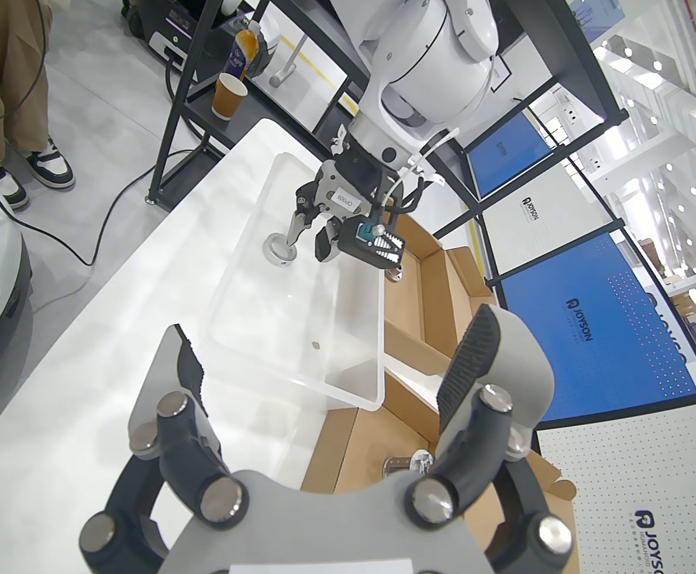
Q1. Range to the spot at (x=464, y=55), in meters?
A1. Around 0.227 meters.

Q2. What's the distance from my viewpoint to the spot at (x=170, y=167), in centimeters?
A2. Around 116.7 centimeters.

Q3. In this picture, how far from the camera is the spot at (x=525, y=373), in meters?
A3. Around 0.077 meters.

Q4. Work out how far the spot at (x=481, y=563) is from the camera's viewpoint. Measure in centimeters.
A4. Around 4.6 centimeters.

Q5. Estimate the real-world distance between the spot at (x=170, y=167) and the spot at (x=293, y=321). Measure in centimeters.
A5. Around 119.3 centimeters.

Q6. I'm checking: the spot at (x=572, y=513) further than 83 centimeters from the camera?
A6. Nope.

